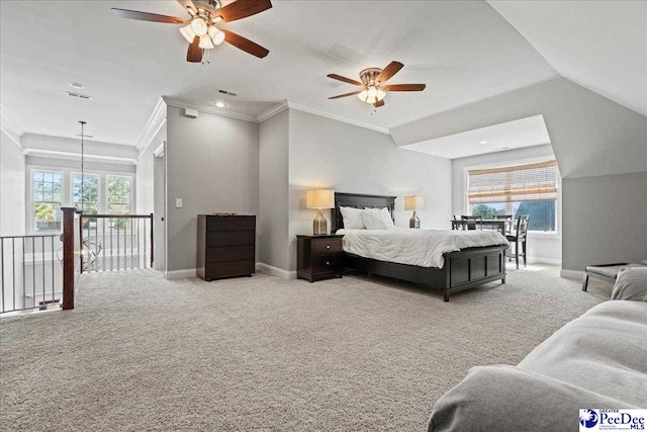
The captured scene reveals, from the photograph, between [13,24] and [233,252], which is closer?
[13,24]

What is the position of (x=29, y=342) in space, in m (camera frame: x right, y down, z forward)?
(-2.20, 0.95, 2.27)

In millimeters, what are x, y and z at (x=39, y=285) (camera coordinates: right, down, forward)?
(-6645, 1635, 7117)

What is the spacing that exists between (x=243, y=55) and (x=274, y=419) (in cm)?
343

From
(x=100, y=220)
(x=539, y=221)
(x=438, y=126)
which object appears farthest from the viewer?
(x=100, y=220)

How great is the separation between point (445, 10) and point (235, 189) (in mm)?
3854

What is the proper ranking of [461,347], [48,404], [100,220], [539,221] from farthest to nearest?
[100,220], [539,221], [461,347], [48,404]

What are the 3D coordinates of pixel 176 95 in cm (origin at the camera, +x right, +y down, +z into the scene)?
(-217, -177, 447)

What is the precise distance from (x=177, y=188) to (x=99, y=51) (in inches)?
76.0

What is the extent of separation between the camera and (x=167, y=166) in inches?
179

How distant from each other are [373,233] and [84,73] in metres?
4.26

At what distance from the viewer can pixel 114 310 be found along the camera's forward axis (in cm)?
308

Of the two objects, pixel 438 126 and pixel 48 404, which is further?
pixel 438 126

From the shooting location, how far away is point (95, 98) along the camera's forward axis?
15.1 feet

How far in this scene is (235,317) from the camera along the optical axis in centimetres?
286

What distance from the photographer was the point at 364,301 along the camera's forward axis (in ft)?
11.1

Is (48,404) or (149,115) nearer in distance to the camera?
(48,404)

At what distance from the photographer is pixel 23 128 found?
245 inches

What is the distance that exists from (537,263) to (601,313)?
5853 millimetres

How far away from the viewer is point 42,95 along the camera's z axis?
14.8 ft

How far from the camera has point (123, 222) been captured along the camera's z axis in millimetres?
8266

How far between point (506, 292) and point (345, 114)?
12.0 ft

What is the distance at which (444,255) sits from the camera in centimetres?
345
